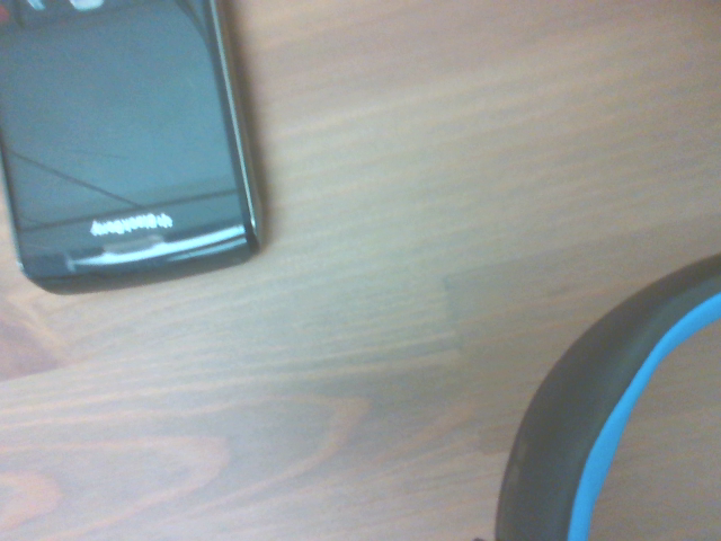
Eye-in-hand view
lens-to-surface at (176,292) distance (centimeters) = 17
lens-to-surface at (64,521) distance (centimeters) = 18
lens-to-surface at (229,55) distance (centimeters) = 16
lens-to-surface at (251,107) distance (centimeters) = 17
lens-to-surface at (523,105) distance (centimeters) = 17
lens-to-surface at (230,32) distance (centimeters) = 17
